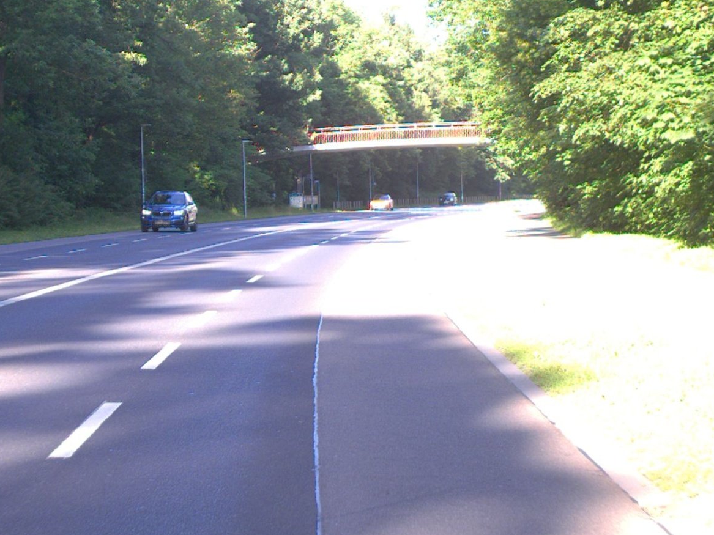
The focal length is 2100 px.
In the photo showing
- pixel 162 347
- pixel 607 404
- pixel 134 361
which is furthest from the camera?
pixel 162 347

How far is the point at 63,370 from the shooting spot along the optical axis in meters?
18.2

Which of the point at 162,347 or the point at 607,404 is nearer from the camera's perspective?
the point at 607,404

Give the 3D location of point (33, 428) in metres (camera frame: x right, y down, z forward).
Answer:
(-2.12, 1.05, 13.69)

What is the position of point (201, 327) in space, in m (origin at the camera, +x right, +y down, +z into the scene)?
(-1.79, 0.68, 24.15)

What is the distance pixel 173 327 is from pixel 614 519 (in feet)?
46.5

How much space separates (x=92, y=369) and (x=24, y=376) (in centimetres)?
99

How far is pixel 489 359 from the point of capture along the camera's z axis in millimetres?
20051

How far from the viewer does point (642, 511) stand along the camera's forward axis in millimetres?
10524

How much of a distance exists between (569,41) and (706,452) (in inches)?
1579

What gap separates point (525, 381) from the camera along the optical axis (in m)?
17.8

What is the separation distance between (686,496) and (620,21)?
40605 mm

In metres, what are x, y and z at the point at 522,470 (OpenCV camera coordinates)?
(0.96, 1.16, 12.14)

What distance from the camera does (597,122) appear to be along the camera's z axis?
54.0 m

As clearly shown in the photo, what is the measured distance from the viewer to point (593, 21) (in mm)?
50519

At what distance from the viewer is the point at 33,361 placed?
61.9 ft

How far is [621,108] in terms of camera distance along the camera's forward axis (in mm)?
53158

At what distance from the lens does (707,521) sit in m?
10.2

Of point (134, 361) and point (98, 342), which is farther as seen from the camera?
point (98, 342)

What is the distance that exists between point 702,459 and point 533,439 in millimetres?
1619

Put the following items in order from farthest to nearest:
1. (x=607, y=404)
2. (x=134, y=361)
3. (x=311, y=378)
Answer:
(x=134, y=361)
(x=311, y=378)
(x=607, y=404)

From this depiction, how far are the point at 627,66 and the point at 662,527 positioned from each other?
1473 inches
